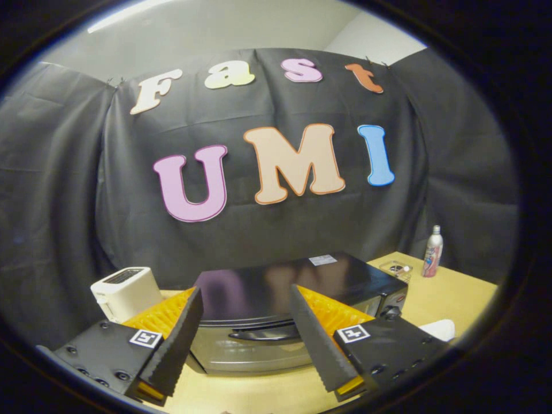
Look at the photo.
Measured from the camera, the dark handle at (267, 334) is 16.1 cm away.
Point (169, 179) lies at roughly 62.5 cm from the camera.
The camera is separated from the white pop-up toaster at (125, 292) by 30.5 cm.
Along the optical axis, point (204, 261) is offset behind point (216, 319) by 46.1 cm.
